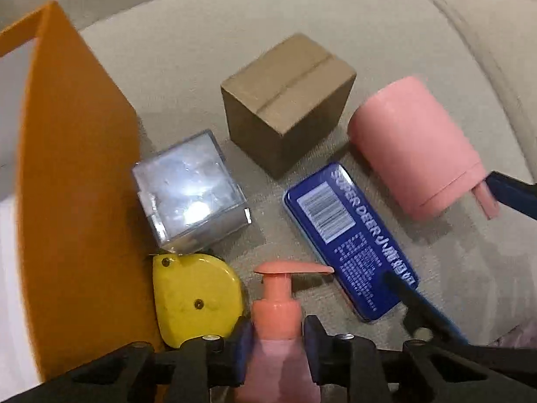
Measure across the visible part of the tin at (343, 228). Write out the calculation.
Real size ≈ 8.8 cm
Edges: (308, 176), (395, 305)
Apparent size = √((395 − 308)² + (305 − 176)²) = 156 px
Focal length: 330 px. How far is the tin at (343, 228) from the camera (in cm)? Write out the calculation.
Distance = focal length × real size ÷ apparent size = 330 × 8.8 ÷ 156 = 18.6 cm
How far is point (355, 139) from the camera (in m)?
0.18
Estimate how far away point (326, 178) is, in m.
0.18
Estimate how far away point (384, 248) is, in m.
0.18
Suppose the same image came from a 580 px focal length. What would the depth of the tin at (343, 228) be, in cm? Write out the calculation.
Distance = focal length × real size ÷ apparent size = 580 × 8.8 ÷ 156 = 32.7 cm
